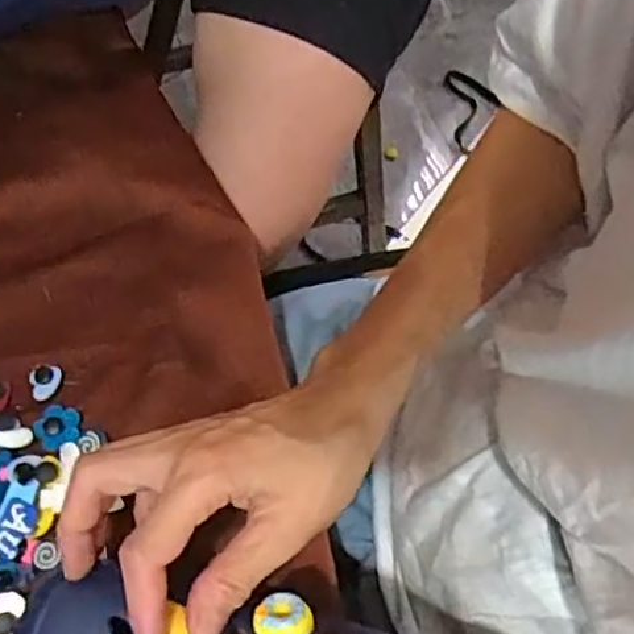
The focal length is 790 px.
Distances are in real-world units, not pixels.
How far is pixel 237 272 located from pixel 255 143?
220mm

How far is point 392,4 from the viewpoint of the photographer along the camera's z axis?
0.71 metres

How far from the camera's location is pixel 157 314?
0.46 metres

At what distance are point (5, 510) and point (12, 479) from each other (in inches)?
0.65

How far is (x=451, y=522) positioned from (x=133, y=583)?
19.5 cm

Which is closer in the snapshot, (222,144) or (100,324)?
(100,324)

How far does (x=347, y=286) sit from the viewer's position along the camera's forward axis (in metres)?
0.63

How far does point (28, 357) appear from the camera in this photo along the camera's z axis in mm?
445

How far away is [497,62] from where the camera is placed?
43.6cm

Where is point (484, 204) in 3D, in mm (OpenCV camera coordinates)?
(79, -54, 392)

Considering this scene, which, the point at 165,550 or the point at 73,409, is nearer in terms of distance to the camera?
the point at 165,550

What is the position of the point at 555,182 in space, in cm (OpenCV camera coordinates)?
(11.8, -6.8, 41.4)

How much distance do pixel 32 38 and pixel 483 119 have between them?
41.00 inches

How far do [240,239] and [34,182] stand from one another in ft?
0.45

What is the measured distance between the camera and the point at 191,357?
456 mm

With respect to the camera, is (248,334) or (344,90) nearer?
(248,334)

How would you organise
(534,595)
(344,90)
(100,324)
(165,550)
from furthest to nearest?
(344,90)
(100,324)
(534,595)
(165,550)

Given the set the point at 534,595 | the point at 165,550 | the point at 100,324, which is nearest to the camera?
the point at 165,550

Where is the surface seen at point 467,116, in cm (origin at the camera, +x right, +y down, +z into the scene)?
(26.0, -35.6, 142.7)

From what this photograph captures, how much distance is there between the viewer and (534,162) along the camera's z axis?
1.348 feet

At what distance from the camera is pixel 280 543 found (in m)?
0.33

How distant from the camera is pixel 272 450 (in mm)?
322

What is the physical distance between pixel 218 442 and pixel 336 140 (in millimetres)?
426
